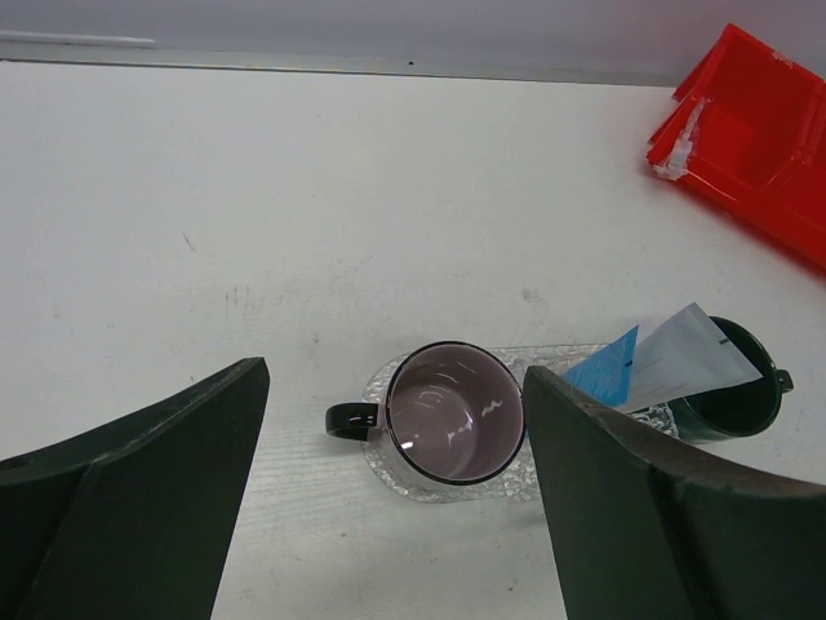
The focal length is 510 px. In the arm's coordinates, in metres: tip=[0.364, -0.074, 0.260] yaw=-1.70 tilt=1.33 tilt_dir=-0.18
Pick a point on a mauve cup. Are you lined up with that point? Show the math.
Mauve cup: pixel (448, 423)
Where the gripper would land if lowered vertically: (339, 478)
Gap right in the picture ~ 0.078 m
Gap up in the picture ~ 0.041 m
Picture right, in the arm's axes = (cos(yaw), sin(yaw)) = (cos(-1.70), sin(-1.70)) = (-0.129, -0.992)
Picture up, in the arm's axes = (-sin(yaw), cos(yaw)) = (0.992, -0.129)
Move = gap right * picture right + gap up * picture up = 0.078 * (-0.129, -0.992) + 0.041 * (0.992, -0.129) = (0.031, -0.083) m
Goal = tip + move = (0.364, -0.074) + (0.031, -0.083) = (0.395, -0.157) m
Distance to move = sqrt(0.031**2 + (-0.083)**2) = 0.089 m
Lined up (within 0.02 m)? 0.089 >= 0.02, so no
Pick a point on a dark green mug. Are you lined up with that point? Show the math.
Dark green mug: pixel (744, 410)
Where the gripper would land if lowered vertically: (339, 478)
Gap right in the picture ~ 0.296 m
Gap up in the picture ~ 0.052 m
Picture right, in the arm's axes = (cos(yaw), sin(yaw)) = (cos(-1.70), sin(-1.70)) = (-0.129, -0.992)
Picture up, in the arm's axes = (-sin(yaw), cos(yaw)) = (0.992, -0.129)
Move = gap right * picture right + gap up * picture up = 0.296 * (-0.129, -0.992) + 0.052 * (0.992, -0.129) = (0.013, -0.300) m
Goal = tip + move = (0.364, -0.074) + (0.013, -0.300) = (0.377, -0.374) m
Distance to move = sqrt(0.013**2 + (-0.300)**2) = 0.300 m
Lined up (within 0.02 m)? 0.300 >= 0.02, so no
